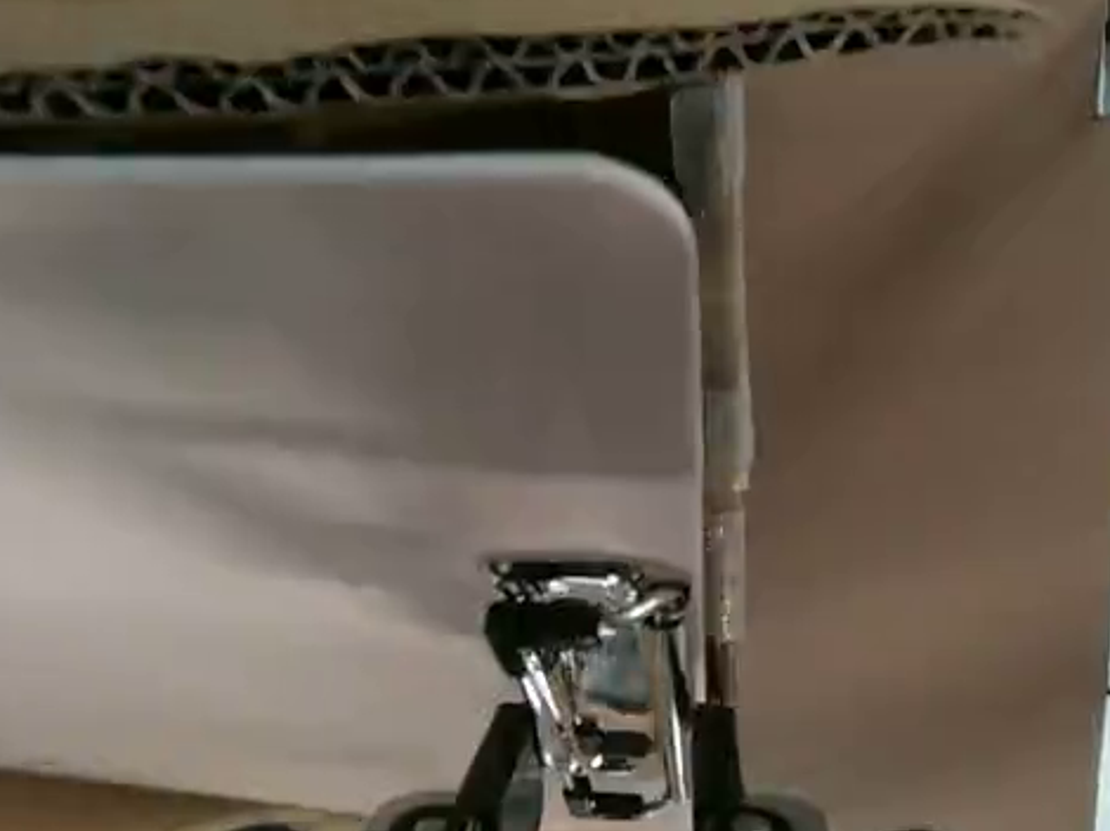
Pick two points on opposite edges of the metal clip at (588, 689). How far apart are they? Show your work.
Actual size ≈ 2.6 cm
Edge pixels: (523, 689), (688, 689)
Size in the image = 688 − 523 = 165 px
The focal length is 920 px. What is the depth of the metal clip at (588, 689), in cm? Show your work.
Depth = focal length × actual size / size in the image = 920 × 2.6 / 165 = 14.5 cm
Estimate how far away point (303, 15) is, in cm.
12.3
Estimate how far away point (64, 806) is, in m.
0.205
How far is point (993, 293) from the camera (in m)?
0.494
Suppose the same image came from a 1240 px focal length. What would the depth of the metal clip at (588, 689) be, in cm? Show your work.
Depth = focal length × actual size / size in the image = 1240 × 2.6 / 165 = 19.5 cm
